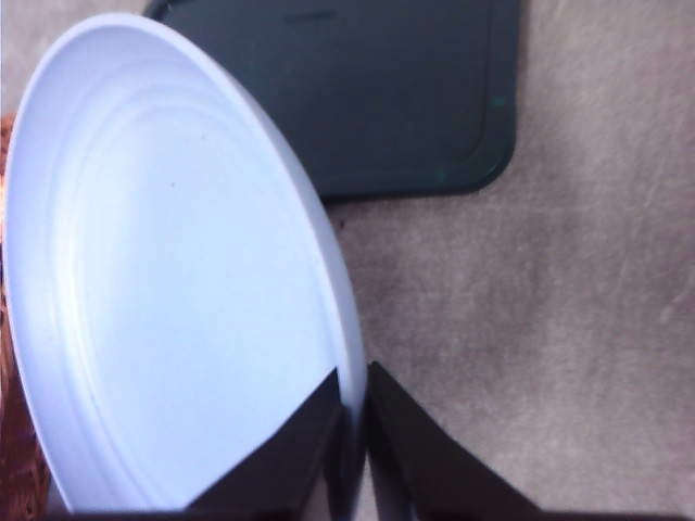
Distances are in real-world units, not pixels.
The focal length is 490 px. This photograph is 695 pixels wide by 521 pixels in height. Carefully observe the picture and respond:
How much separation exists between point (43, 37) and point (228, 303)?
1.414ft

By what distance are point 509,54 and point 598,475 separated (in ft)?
0.590

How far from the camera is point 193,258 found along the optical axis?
16.7cm

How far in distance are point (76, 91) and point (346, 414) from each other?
0.482 feet

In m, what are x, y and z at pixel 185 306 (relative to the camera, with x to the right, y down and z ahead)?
(-0.061, 0.017, 0.175)

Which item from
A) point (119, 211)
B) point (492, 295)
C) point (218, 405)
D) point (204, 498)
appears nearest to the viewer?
point (204, 498)

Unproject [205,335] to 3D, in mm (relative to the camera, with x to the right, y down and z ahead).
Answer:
(-52, 26, 169)

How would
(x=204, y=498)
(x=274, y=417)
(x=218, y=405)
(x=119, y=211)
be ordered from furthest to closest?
(x=119, y=211) > (x=218, y=405) > (x=274, y=417) > (x=204, y=498)

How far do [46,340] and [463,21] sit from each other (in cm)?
24.4

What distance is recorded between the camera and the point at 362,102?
0.260m

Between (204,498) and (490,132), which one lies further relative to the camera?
(490,132)

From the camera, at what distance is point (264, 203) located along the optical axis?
0.135 metres

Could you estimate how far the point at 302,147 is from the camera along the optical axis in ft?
0.892

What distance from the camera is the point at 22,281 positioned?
0.214m

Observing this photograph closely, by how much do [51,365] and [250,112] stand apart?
0.180 meters

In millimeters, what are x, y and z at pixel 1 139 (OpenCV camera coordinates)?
(-228, -77, 315)

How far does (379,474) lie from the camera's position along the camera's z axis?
0.309 feet

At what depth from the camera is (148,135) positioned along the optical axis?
6.56 inches

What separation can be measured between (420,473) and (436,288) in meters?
0.154

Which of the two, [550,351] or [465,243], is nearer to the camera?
[550,351]

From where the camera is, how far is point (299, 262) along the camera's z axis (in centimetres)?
12.9

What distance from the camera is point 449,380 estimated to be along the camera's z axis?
0.697 ft

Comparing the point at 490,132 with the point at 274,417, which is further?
the point at 490,132
